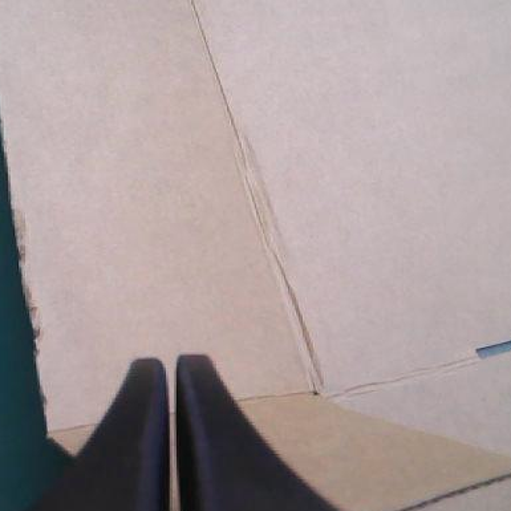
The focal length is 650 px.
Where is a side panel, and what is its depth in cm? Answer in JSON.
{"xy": [144, 213], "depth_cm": 26.3}
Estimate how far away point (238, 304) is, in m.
0.248
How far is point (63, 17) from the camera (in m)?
0.305
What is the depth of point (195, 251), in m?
0.257
